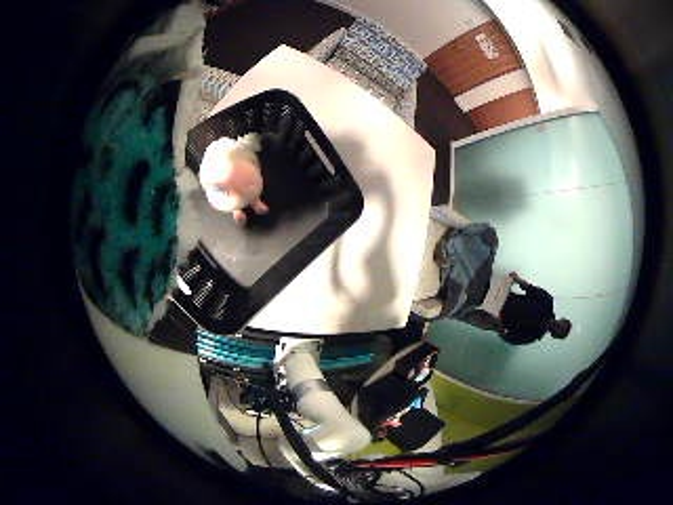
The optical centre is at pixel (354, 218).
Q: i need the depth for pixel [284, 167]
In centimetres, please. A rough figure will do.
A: 35
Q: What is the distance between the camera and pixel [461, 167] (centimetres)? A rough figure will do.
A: 225
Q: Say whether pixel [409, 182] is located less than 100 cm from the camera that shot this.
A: yep
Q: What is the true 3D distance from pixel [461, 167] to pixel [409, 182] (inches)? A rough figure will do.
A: 94
